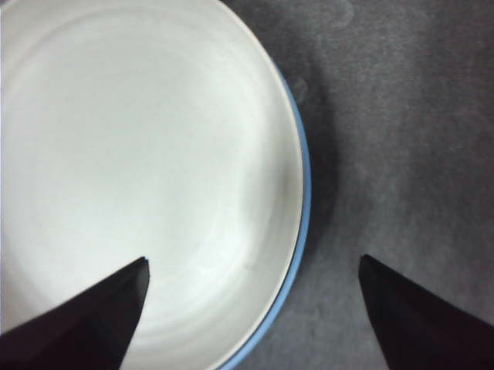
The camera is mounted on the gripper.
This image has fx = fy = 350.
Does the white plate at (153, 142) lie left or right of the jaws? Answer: Left.
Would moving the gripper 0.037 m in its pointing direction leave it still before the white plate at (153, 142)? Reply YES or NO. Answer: YES
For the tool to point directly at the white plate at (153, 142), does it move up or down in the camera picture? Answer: Needs to go up.
